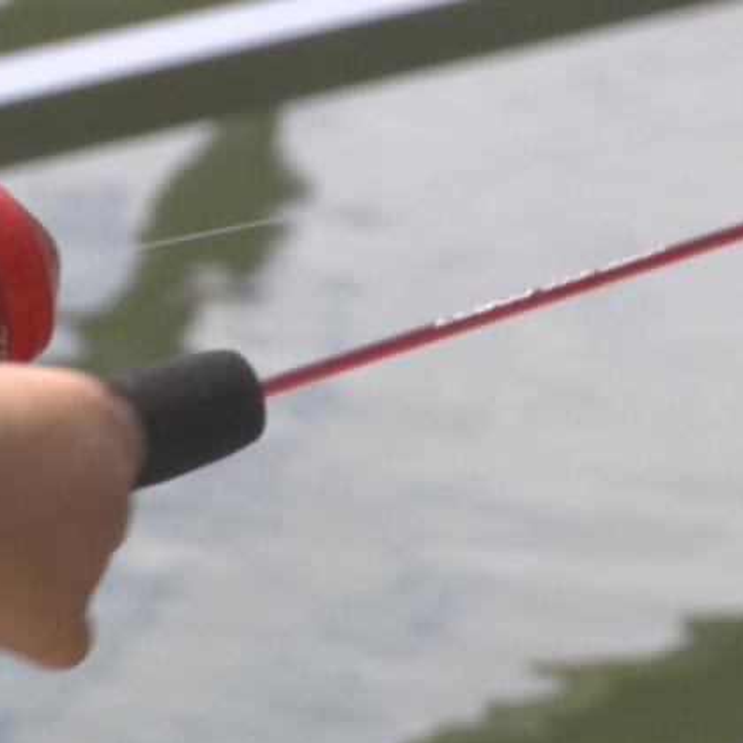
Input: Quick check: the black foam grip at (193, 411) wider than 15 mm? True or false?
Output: True.
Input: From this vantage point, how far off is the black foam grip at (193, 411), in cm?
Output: 82.7 cm.
